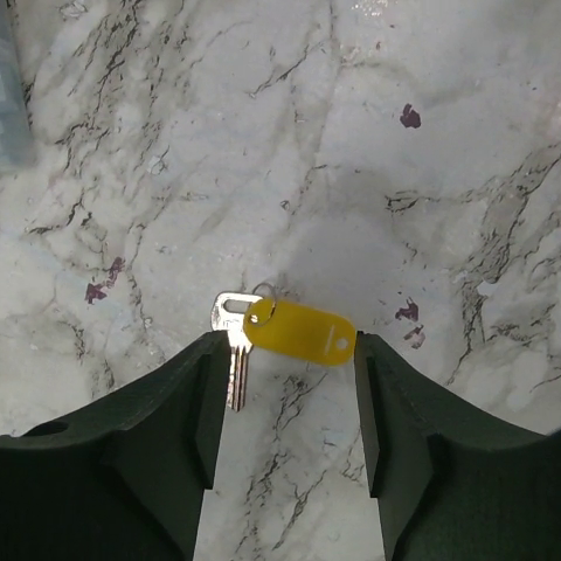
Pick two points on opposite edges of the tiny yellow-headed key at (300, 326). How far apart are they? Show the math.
True size ≈ 2.3 cm
Edge pixels: (292, 357), (307, 306)
Size in the image = √((307 − 292)² + (357 − 306)²) = 53 px
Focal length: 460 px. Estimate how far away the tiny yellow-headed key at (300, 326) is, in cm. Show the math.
Distance from the camera = focal length × true size / size in the image = 460 × 2.3 / 53 = 20.0 cm
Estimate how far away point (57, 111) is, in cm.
18.7
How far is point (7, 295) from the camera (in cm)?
19.9
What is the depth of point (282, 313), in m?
0.190
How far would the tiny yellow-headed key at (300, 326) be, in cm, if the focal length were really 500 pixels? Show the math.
Distance from the camera = focal length × true size / size in the image = 500 × 2.3 / 53 = 21.7 cm
